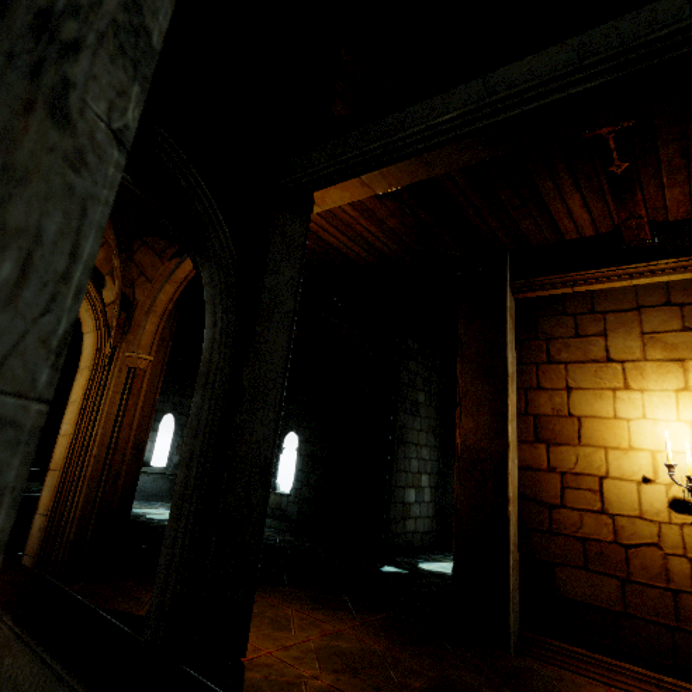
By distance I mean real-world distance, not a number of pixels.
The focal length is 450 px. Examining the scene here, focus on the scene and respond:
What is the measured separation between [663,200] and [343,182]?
3.81 m

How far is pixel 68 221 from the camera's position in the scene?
341 millimetres

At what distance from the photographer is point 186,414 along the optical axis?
1523 centimetres

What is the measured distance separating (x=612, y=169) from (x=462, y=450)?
3.93m

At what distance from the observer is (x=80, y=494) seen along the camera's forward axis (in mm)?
6039

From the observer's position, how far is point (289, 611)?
5.94 meters

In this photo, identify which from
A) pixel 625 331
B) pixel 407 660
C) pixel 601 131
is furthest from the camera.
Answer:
pixel 625 331

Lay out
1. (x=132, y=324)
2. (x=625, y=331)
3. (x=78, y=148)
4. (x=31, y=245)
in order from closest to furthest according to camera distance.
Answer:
(x=31, y=245) < (x=78, y=148) < (x=625, y=331) < (x=132, y=324)

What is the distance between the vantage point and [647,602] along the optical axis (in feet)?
17.7

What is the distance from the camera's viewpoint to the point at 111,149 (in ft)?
1.25

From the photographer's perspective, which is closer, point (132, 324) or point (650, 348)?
point (650, 348)

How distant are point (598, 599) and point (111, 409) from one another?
656 cm

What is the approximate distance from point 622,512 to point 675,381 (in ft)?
5.46

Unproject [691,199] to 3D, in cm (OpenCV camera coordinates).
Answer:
(397, -174, 538)

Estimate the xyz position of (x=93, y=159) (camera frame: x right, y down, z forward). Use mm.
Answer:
(-219, -162, 361)

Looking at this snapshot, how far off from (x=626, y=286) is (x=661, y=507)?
270 centimetres

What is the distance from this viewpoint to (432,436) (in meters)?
12.9

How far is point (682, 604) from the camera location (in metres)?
5.23

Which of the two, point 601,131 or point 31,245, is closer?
point 31,245

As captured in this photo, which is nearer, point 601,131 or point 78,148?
point 78,148

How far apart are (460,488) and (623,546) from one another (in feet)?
6.07

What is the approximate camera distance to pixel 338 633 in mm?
5445

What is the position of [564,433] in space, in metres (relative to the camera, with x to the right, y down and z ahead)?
(2.82, 1.10, 6.22)
